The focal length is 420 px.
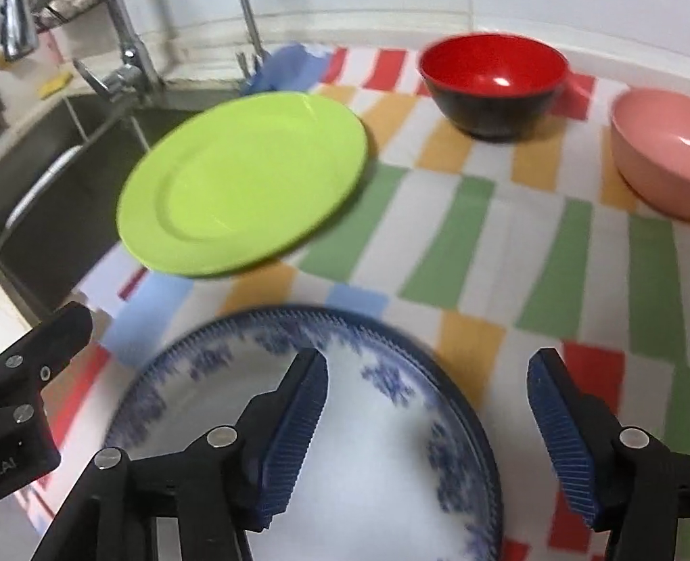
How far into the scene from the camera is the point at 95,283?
300mm

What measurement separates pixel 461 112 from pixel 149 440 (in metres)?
0.281

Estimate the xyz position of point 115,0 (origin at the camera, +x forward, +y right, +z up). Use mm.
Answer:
(411, -340, 359)

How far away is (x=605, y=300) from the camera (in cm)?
19.3

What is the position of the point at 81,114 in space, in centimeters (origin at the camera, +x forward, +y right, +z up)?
(74.7, -61.3, 34.2)

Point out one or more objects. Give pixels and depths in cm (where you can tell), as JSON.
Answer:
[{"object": "red-and-black bowl", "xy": [492, 91]}, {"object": "pink bowl", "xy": [684, 153], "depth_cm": 22.2}, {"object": "green plate", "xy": [245, 183], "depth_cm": 30.9}, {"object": "large blue-and-white plate", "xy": [352, 461], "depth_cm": 17.7}]

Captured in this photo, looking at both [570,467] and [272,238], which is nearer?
[570,467]

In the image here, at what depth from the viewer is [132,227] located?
0.932 feet

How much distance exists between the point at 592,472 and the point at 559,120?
1.026 feet

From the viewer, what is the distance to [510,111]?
9.46 inches

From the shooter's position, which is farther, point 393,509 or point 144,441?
point 144,441

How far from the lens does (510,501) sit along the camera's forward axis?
0.151 m

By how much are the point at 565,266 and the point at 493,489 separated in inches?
5.29

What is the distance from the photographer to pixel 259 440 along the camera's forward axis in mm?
80

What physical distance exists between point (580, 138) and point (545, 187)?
7.4cm

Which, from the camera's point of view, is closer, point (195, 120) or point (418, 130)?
point (418, 130)

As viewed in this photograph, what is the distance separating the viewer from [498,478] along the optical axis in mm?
159

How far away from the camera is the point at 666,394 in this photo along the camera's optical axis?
0.155 m
